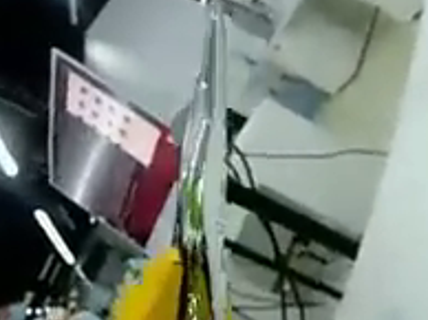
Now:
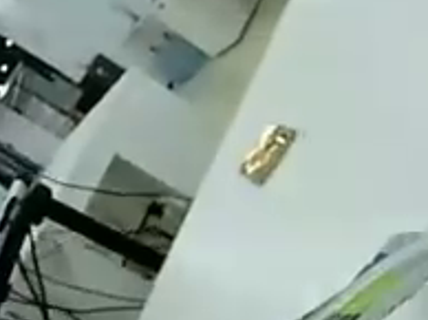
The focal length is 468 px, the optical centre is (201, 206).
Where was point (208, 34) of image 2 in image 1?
[325, 70]
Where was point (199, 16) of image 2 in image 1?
[314, 53]
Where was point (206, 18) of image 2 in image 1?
[320, 55]
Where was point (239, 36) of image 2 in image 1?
[356, 69]
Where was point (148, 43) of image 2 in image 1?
[268, 87]
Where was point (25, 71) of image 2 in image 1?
hidden
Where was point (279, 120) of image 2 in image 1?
out of view
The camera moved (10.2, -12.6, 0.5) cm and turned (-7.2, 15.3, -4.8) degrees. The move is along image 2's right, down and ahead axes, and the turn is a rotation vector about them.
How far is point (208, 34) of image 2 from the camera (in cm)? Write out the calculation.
In image 1: (325, 70)
Lens distortion: too large to triangulate
Depth by eye: about 358.5 cm
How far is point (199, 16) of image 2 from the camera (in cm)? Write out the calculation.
In image 1: (314, 53)
Lens distortion: too large to triangulate
Depth by eye: about 351.2 cm
